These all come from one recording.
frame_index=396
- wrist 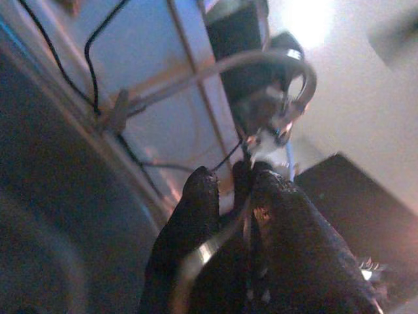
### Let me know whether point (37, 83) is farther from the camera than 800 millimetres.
No

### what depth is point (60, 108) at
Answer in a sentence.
The camera's distance to point (60, 108) comes out to 354 millimetres.

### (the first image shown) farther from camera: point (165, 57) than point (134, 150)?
No

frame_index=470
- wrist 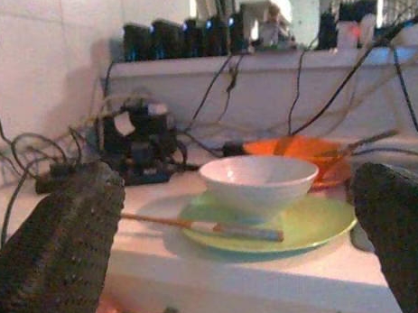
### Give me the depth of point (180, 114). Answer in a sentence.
From where the picture was taken, point (180, 114) is about 959 millimetres away.

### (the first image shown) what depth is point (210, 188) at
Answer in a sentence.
The z-distance from the camera to point (210, 188) is 80 millimetres.

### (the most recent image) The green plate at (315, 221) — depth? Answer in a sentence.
The green plate at (315, 221) has a depth from the camera of 478 millimetres.

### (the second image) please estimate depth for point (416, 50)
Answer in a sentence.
Relative to the camera, point (416, 50) sits at a depth of 721 millimetres.

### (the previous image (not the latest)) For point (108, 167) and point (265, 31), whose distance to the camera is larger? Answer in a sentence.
Of the two, point (108, 167) and point (265, 31), the farther is point (265, 31).

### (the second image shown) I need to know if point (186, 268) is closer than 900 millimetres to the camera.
Yes

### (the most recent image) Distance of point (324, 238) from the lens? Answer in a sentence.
The z-distance from the camera to point (324, 238) is 418 millimetres.

